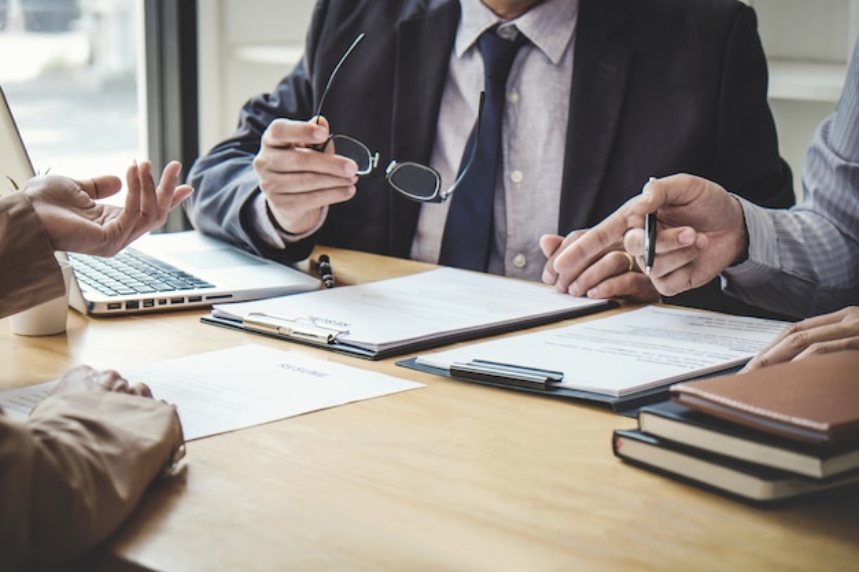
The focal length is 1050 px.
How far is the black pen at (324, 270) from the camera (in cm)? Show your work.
Edges: (321, 254), (328, 288)
Actual span across the line of sight ≈ 5.4 cm
Apparent span = √((328 - 321)² + (288 - 254)²) = 35 px
Depth = focal length × actual span / apparent span = 1050 × 5.4 / 35 = 162.0 cm
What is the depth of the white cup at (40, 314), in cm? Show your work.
Edges: (70, 268), (13, 334)
Actual span across the line of sight ≈ 10.7 cm
Apparent span = √((70 - 13)² + (334 - 268)²) = 87 px
Depth = focal length × actual span / apparent span = 1050 × 10.7 / 87 = 129.1 cm
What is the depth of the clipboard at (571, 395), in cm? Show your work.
Edges: (396, 365), (669, 395)
Actual span across the line of sight ≈ 28.5 cm
Apparent span = √((669 - 396)² + (395 - 365)²) = 275 px
Depth = focal length × actual span / apparent span = 1050 × 28.5 / 275 = 108.8 cm
